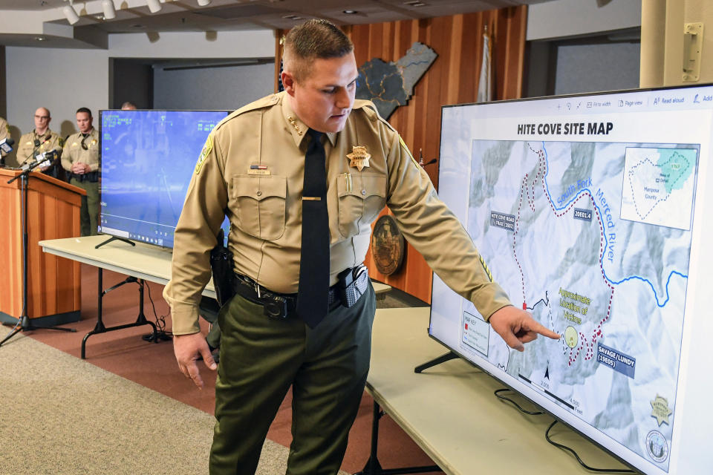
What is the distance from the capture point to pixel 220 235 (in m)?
1.79

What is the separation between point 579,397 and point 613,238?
401mm

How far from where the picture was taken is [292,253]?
1.66 meters

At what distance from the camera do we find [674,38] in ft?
6.80

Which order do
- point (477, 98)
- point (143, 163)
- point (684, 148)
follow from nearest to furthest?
point (684, 148)
point (143, 163)
point (477, 98)

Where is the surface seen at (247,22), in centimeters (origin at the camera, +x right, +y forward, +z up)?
(-128, 765, 253)

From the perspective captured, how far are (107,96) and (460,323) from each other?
873cm

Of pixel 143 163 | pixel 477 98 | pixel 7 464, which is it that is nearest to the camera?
pixel 7 464

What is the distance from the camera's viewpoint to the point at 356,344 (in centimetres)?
178

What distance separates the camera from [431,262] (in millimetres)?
1695

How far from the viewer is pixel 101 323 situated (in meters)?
4.11

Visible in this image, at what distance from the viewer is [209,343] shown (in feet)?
9.83

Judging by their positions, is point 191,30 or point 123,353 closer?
point 123,353

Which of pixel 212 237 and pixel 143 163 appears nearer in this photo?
pixel 212 237

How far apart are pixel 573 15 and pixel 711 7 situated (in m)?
3.32

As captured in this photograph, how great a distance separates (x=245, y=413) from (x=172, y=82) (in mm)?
9911

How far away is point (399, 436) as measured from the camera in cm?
292

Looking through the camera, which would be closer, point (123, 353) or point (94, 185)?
point (123, 353)

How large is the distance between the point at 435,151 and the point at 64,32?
18.5 ft

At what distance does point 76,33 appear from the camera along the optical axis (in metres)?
8.79

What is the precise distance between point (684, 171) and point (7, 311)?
4.48m

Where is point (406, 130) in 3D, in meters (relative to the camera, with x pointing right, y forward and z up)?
(0.50, 6.50, 1.07)

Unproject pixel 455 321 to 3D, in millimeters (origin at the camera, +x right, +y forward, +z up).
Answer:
(329, 2160, -280)
